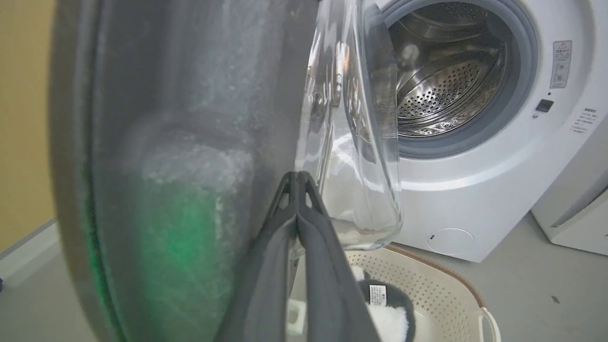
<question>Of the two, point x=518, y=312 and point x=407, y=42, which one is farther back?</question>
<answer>Point x=407, y=42 is the farther one.</answer>
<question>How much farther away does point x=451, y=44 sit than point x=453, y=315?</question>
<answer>Around 195 millimeters deeper.</answer>
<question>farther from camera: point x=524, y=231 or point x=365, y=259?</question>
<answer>Point x=524, y=231.</answer>
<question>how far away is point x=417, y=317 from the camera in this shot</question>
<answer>Approximately 538 millimeters.</answer>
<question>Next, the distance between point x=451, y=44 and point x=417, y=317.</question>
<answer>Close to 758 millimeters.</answer>
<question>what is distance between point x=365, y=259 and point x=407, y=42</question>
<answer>About 668 millimeters, straight-line.</answer>
